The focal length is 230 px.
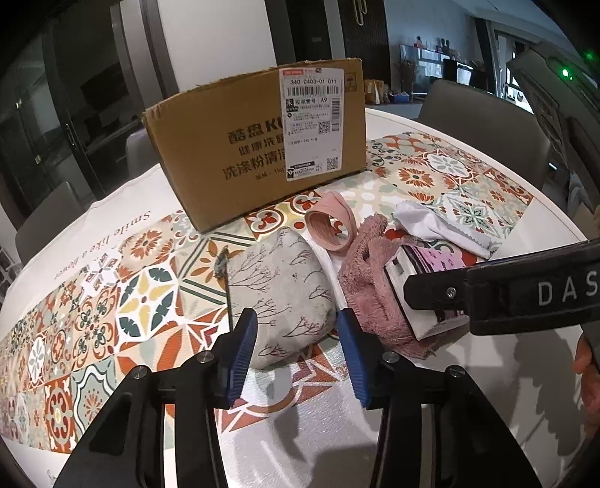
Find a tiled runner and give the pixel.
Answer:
(93, 300)

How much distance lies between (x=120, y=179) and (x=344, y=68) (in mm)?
3490

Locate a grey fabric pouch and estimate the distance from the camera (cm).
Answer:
(279,293), 15.6 cm

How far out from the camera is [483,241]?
0.17 meters

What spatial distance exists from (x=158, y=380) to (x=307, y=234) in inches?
6.85

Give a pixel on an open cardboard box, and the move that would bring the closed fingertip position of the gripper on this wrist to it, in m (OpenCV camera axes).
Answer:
(262, 146), offset (-0.034, -0.142, 0.079)

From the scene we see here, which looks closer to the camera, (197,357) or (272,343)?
(197,357)

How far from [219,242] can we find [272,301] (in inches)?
4.34

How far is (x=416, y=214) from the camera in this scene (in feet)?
0.64

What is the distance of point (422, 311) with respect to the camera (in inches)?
4.19

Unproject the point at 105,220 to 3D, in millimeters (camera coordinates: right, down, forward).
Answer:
(-390, -72, 344)

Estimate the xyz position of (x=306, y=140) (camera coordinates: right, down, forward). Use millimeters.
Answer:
(10, -122, 224)

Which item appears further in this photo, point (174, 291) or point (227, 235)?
point (227, 235)

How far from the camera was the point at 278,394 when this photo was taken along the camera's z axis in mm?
129

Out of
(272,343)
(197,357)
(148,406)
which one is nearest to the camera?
(148,406)

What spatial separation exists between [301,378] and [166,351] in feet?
0.37

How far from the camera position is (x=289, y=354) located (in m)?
0.14

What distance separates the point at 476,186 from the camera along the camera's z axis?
24.7cm

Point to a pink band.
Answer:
[332, 225]

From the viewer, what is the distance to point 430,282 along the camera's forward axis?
0.302 feet

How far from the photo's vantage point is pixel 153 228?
0.28 meters
